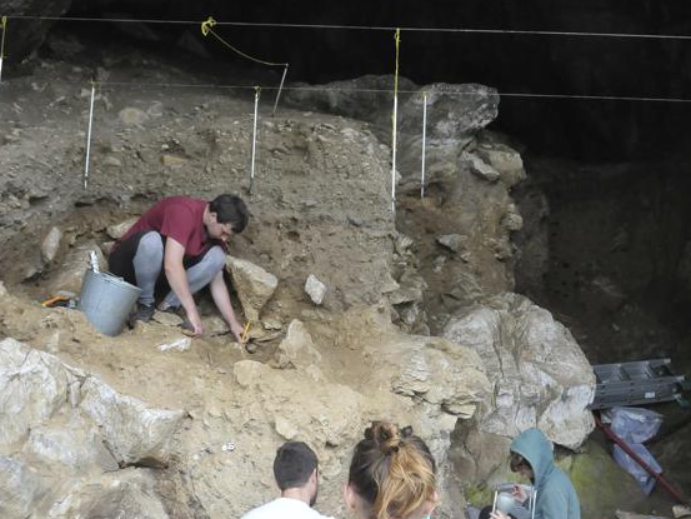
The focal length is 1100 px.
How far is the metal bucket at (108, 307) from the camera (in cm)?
513.7
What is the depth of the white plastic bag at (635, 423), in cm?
740.2
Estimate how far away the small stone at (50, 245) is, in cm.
569.1
